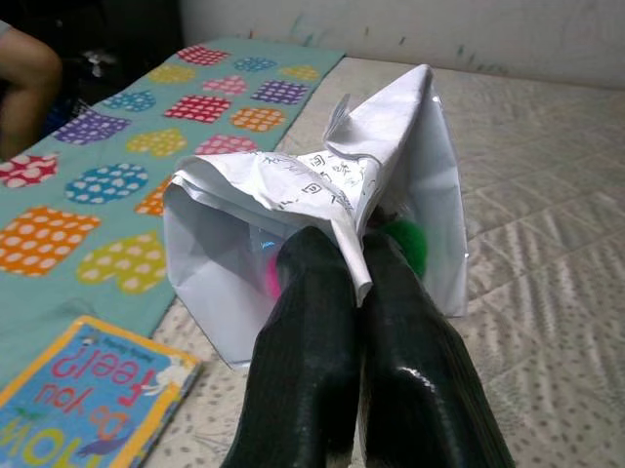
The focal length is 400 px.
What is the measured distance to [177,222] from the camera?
115 mm

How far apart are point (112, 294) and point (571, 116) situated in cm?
110.9

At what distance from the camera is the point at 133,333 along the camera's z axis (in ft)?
1.526

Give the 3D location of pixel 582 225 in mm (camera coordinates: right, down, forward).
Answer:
(456, -15, 661)

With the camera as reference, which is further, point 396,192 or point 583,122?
point 583,122

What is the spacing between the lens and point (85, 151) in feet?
2.615

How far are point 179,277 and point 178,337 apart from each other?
1.289 ft

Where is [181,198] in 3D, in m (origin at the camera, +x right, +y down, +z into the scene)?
(-0.036, -0.010, 0.113)

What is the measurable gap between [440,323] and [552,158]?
92.9cm

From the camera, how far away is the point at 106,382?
418 mm

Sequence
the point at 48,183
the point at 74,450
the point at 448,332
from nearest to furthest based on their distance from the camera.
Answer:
the point at 448,332 < the point at 74,450 < the point at 48,183

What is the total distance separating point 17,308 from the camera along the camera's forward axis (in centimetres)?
49.6

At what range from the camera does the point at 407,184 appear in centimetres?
12.6

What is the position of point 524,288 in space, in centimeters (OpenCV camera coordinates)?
(29.7, 7.4, 54.7)

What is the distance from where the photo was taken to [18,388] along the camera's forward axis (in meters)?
0.408

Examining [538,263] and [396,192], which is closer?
[396,192]

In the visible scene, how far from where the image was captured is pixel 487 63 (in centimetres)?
124.2

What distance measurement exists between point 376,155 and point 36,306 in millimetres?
538

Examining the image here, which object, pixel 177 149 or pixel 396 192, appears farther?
pixel 177 149

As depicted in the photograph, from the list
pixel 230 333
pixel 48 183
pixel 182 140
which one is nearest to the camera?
pixel 230 333

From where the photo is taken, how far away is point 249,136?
86.1 centimetres

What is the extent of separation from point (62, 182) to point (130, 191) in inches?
5.13

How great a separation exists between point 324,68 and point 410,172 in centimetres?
117.1
